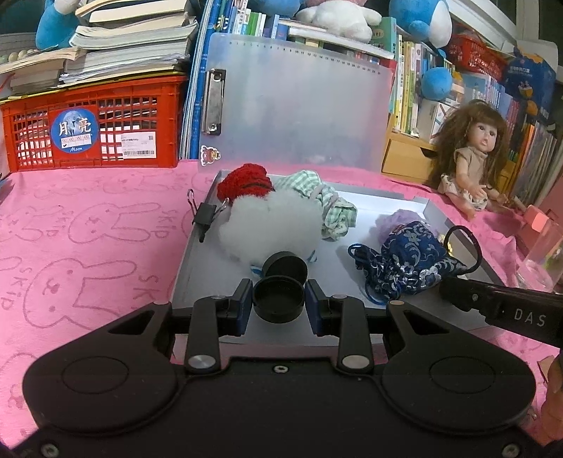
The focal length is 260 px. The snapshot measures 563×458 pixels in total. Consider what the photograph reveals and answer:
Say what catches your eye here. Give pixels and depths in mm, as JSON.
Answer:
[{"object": "green checked cloth", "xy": [331, 207], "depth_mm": 252}, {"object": "grey tray", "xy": [197, 261], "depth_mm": 201}, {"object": "round black cap", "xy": [278, 302], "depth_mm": 152}, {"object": "white fluffy toy", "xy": [271, 222], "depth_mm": 217}, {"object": "blue patterned pouch", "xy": [411, 264], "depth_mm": 202}, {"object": "binder clip", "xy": [205, 211], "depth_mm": 225}]

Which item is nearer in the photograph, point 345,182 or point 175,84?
point 175,84

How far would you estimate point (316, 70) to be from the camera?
1.220ft

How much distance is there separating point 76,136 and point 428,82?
0.68m

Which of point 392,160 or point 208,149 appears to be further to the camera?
point 392,160

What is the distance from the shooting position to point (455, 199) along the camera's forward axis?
16.70 inches

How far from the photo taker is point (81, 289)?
0.530 ft

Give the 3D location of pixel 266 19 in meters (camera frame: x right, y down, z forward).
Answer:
(-0.023, -0.330, 0.334)

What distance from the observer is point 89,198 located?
270 mm

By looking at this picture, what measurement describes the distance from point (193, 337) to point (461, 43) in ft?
2.58

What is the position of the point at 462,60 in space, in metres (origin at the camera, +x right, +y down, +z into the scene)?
(0.469, -0.417, 0.455)

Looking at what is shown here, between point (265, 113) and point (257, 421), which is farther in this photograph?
point (265, 113)

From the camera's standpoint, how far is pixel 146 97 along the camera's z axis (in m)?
0.32

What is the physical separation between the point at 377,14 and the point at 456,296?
52.8 centimetres

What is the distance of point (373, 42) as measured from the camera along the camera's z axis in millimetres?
430

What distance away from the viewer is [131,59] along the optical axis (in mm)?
278

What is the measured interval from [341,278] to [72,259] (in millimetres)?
249

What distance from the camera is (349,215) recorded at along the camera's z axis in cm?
25.3
